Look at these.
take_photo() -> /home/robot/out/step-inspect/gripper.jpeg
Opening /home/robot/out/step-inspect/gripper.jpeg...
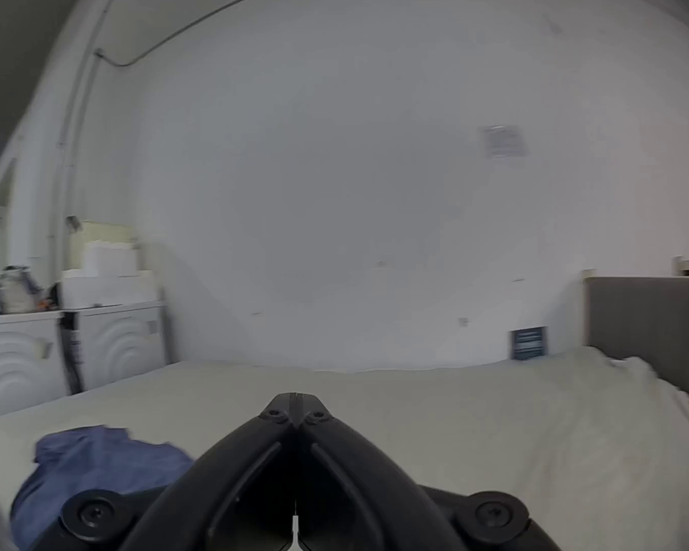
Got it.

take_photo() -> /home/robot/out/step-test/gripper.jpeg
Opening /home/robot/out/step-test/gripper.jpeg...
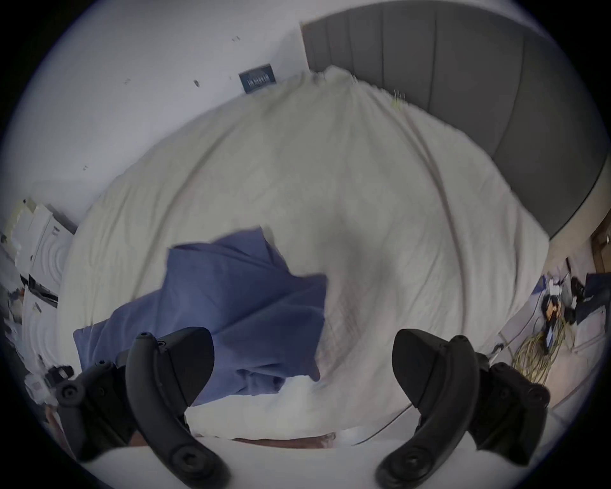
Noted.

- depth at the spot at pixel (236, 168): 290 mm
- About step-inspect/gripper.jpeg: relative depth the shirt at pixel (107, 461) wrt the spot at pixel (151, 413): -286 mm
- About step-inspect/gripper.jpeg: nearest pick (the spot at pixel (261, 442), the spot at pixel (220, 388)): The spot at pixel (261, 442)
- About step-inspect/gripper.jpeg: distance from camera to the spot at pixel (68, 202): 1409 mm
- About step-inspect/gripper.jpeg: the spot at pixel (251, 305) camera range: 1404 mm
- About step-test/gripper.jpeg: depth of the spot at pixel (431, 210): 182 mm
